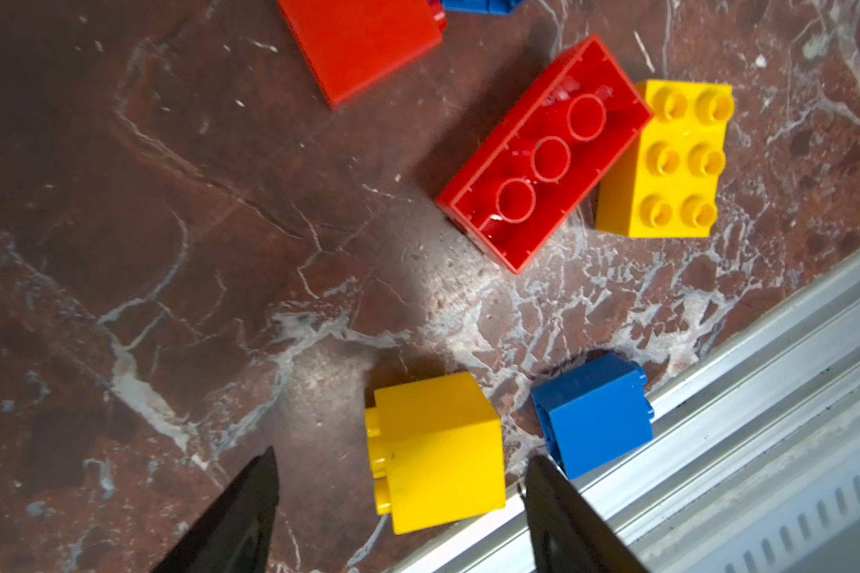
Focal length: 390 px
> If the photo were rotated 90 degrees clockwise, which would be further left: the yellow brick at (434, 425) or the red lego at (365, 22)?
the yellow brick
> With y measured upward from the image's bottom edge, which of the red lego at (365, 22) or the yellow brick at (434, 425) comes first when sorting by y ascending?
the yellow brick
